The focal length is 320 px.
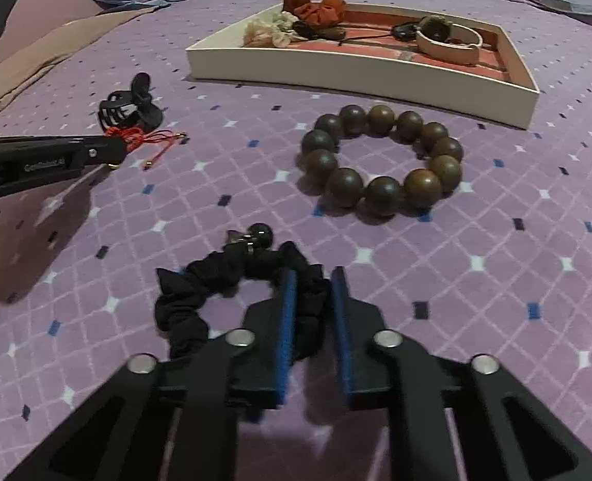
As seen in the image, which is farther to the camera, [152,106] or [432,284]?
[152,106]

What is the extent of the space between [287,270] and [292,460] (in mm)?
71

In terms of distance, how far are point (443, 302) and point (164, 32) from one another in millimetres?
661

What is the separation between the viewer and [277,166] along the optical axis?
18.6cm

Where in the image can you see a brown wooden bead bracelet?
(382, 163)

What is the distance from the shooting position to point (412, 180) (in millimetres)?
144

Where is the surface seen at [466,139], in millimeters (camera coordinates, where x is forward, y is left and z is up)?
(189, -118, 67)

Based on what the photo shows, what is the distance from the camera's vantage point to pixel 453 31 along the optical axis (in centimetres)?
28.1

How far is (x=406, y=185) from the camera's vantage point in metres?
0.146

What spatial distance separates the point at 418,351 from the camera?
7.4 centimetres

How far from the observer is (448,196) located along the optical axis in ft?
0.509

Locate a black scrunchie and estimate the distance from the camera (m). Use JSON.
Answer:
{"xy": [206, 289], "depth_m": 0.132}

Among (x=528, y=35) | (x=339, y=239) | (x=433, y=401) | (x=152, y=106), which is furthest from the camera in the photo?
(x=528, y=35)

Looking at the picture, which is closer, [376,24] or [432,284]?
[432,284]

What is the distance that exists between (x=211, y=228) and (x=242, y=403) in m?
0.105

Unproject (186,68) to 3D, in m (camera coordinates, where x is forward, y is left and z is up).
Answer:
(0.328, 0.135, 0.203)

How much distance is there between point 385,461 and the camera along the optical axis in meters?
0.084

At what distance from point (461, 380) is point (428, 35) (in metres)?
0.364

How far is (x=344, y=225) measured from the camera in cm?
15.2
